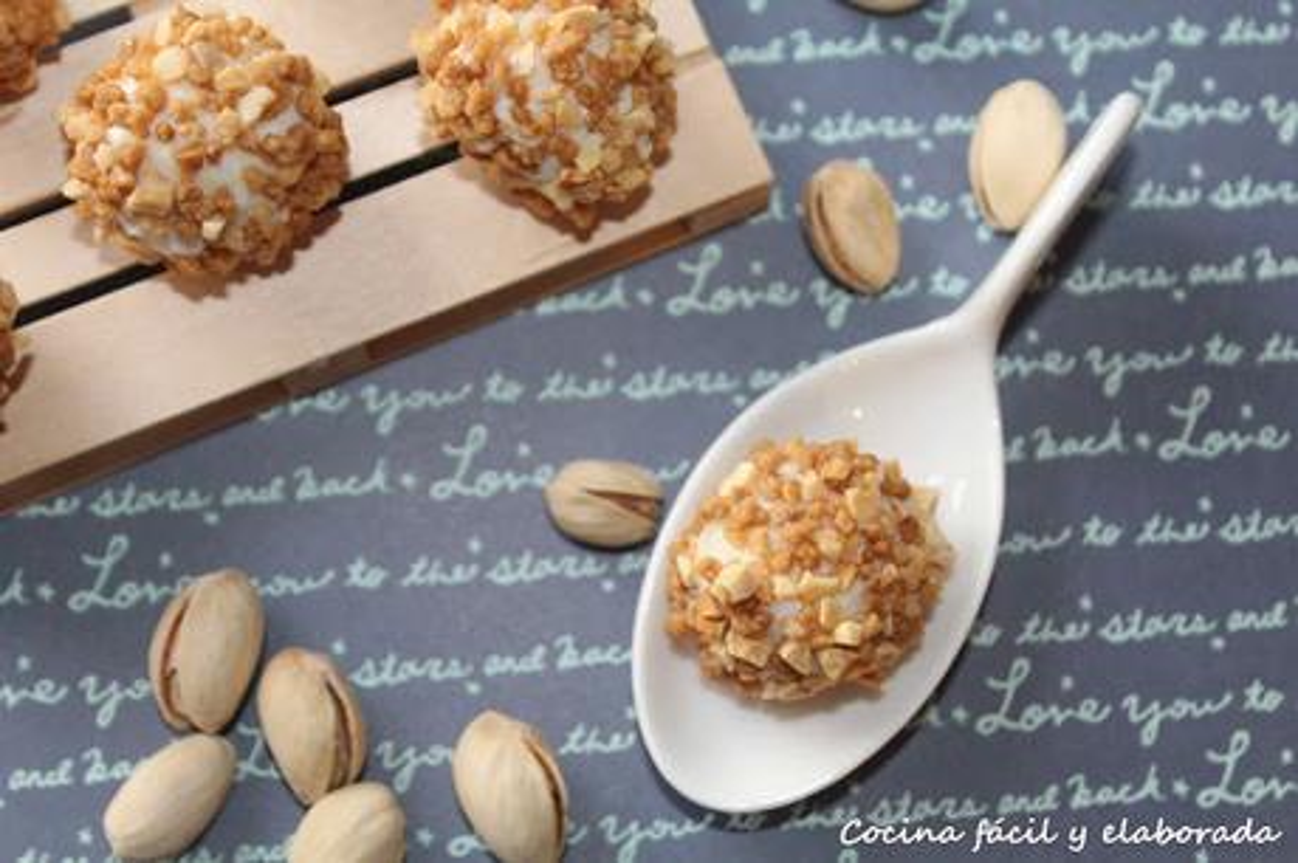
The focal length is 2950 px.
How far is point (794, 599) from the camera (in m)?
0.342
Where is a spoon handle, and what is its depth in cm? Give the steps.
Position in the image: (1051, 218)
Edge pixels: (977, 331), (1135, 97)
Size in the image = sqrt((1135 - 977)**2 + (331 - 97)**2) = 282 px
True size ~ 3.5 cm
Distance = focal length * true size / size in the image = 2950 * 3.5 / 282 = 36.6 cm
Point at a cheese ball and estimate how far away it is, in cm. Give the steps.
Position in the image: (808, 571)
Edge pixels: (681, 641), (935, 503)
Size in the image = sqrt((935 - 681)**2 + (641 - 503)**2) = 289 px
True size ~ 3.4 cm
Distance = focal length * true size / size in the image = 2950 * 3.4 / 289 = 34.7 cm
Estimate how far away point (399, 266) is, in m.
0.361
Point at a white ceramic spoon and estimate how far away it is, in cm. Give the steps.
Position in the image: (932, 449)
Edge pixels: (701, 805), (1124, 94)
Size in the image = sqrt((1124 - 701)**2 + (805 - 94)**2) = 827 px
True size ~ 10.1 cm
Distance = focal length * true size / size in the image = 2950 * 10.1 / 827 = 36.0 cm
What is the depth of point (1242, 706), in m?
0.369
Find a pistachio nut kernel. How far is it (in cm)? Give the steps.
Position in the image: (207, 652)
Edge pixels: (182, 729), (232, 571)
Size in the image = sqrt((232 - 182)**2 + (729 - 571)**2) = 166 px
True size ~ 2.0 cm
Distance = focal length * true size / size in the image = 2950 * 2.0 / 166 = 35.5 cm
